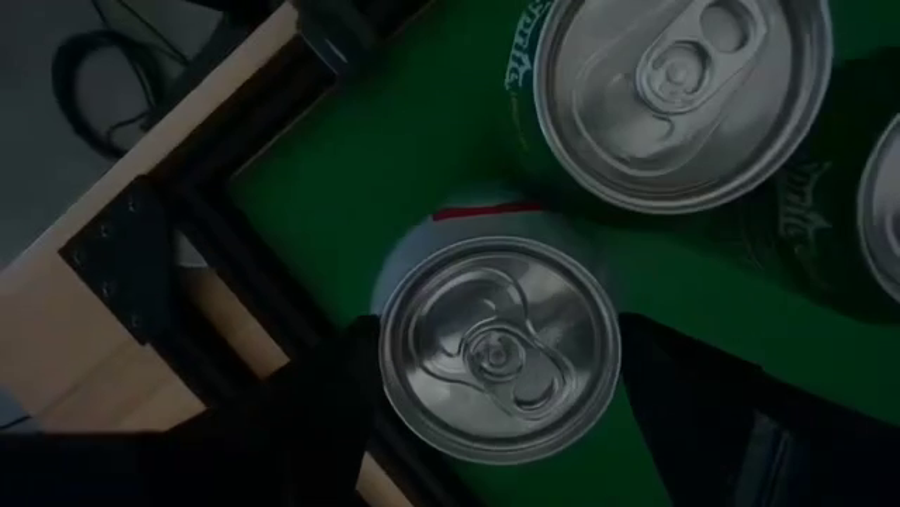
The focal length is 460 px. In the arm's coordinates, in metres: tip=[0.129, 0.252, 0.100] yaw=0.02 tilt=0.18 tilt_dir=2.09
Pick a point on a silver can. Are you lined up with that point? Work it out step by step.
Silver can: at (499, 349)
Spot straight below the gripper: (495, 337)
Error right in the picture ≈ 0.001 m
Error up in the picture ≈ 0.000 m
Picture right, in the arm's axes = (cos(yaw), sin(yaw)) = (cos(0.02), sin(0.02)) = (1.000, 0.020)
Picture up, in the arm's axes = (-sin(yaw), cos(yaw)) = (-0.020, 1.000)
Move = error right × picture right + error up × picture up = 0.001 × (1.000, 0.020) + 0.000 × (-0.020, 1.000) = (0.001, 0.000) m
Goal = tip + move = (0.129, 0.252) + (0.001, 0.000) = (0.130, 0.252) m
Distance to move = √(0.001² + 0.000²) = 0.001 m
Lined up (within 0.02 m)? 0.001 < 0.02, so yes
